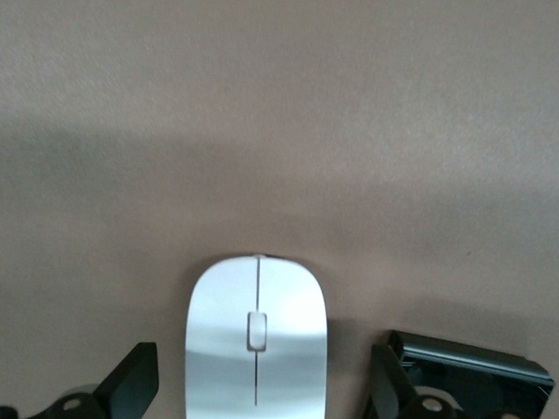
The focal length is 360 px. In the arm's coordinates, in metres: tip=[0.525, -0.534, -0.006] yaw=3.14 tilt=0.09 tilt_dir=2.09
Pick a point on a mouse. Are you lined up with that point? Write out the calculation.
Mouse: pixel (256, 339)
Spot straight below the gripper: (264, 366)
Gap right in the image ≈ -0.002 m
Gap up in the image ≈ 0.023 m
Image right, in the arm's axes = (cos(yaw), sin(yaw)) = (cos(3.14), sin(3.14)) = (-1.000, 0.002)
Image up, in the arm's axes = (-sin(yaw), cos(yaw)) = (-0.002, -1.000)
Move = gap right × image right + gap up × image up = -0.002 × (-1.000, 0.002) + 0.023 × (-0.002, -1.000) = (0.002, -0.023) m
Goal = tip + move = (0.525, -0.534) + (0.002, -0.023) = (0.527, -0.557) m
Distance to move = √(0.002² + (-0.023)²) = 0.023 m
Lined up (within 0.02 m)? 0.023 ≥ 0.02, so no
